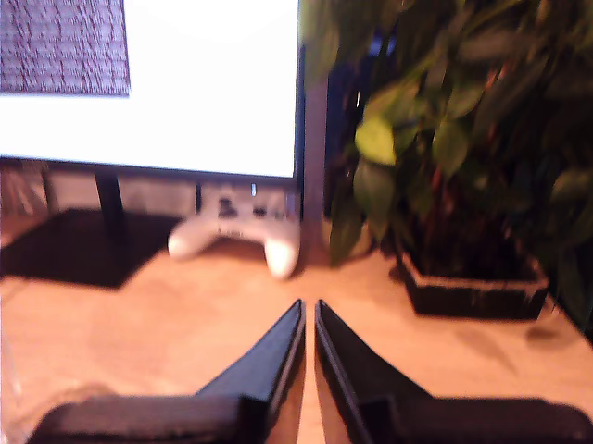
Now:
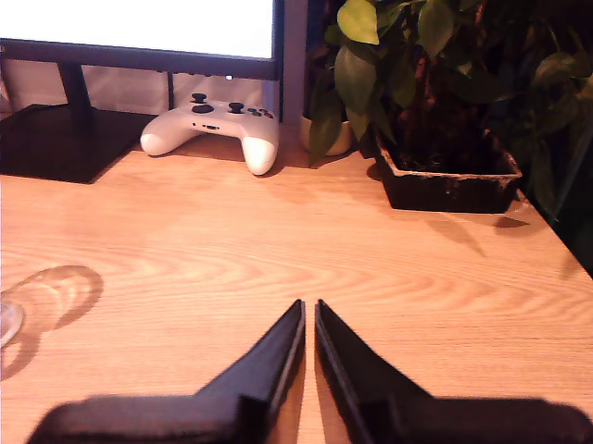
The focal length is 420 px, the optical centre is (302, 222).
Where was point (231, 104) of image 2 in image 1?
[255, 211]
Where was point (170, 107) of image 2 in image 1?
[196, 211]
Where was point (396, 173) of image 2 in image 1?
[418, 283]
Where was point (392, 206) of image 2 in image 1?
[416, 314]
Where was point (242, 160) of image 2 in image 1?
[264, 264]
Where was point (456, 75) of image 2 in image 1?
[473, 187]
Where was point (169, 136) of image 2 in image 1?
[194, 242]
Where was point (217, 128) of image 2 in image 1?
[241, 233]
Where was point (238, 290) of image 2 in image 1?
hidden
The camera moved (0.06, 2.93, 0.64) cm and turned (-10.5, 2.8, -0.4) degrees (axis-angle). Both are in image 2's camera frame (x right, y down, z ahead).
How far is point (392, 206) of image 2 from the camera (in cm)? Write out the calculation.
Same point in image 1: (416, 314)
Lens distortion: small
Corrected for the turn = (416, 314) rotated by (10.5, -2.8, 0.4) degrees = (392, 236)
Shift in y = 236 − 206 = 30 px
Pixels from centre = 236 − 222 = 14 px
Depth = (focal length × move down − pixels from centre × move ahead) / shift = (420 × 2.93 − 14 × 0.64) / 30 = (1230.6 − 8.96) / 30 = 1221.64 / 30 = 40.7 cm
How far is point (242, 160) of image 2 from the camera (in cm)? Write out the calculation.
Same point in image 1: (264, 264)
Lens distortion: small
Corrected for the turn = (264, 264) rotated by (10.5, -2.8, 0.4) degrees = (243, 186)
Shift in y = 186 − 160 = 26 px
Pixels from centre = 186 − 222 = -36 px
Depth = (focal length × move down − pixels from centre × move ahead) / shift = (420 × 2.93 − (-36) × 0.64) / 26 = (1230.6 − (-23.04)) / 26 = 1253.64 / 26 = 48.2 cm
